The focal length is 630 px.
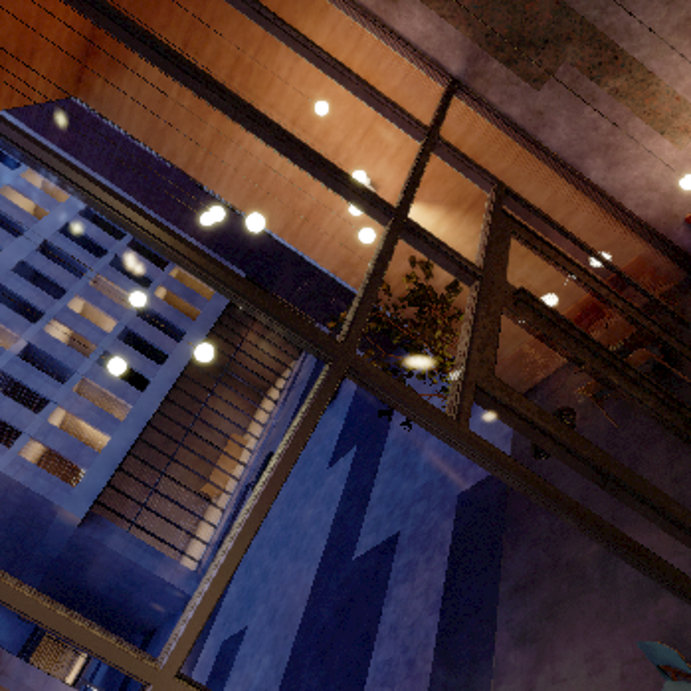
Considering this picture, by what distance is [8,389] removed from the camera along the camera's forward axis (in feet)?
104

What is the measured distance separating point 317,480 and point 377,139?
1471 cm

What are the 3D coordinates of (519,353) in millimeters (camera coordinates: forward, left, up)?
(11574, -3079, -124)

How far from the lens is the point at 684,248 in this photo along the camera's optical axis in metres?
9.60

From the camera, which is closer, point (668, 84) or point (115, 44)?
point (668, 84)

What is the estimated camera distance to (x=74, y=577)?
30260mm

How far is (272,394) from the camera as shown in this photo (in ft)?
138

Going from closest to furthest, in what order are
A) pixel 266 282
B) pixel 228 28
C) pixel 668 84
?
pixel 668 84
pixel 228 28
pixel 266 282

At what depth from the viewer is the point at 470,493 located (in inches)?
493

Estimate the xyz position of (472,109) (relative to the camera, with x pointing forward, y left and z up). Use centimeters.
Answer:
(900, -176, 335)

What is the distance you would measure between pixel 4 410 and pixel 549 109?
26.1 m

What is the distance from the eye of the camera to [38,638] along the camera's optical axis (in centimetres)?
4301

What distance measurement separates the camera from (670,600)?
686 cm

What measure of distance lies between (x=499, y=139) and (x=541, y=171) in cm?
78

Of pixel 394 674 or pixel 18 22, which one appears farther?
pixel 394 674

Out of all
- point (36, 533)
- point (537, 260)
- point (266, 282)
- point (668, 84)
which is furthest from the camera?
point (36, 533)

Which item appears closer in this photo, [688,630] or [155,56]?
[155,56]

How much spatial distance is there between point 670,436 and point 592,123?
4263 mm

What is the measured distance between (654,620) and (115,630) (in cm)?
3277

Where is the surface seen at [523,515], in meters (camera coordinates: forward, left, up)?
(9.90, -2.67, -2.58)

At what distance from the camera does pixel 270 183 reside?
10603mm

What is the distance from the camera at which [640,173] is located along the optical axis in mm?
9057

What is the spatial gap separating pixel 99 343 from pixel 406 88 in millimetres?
26302
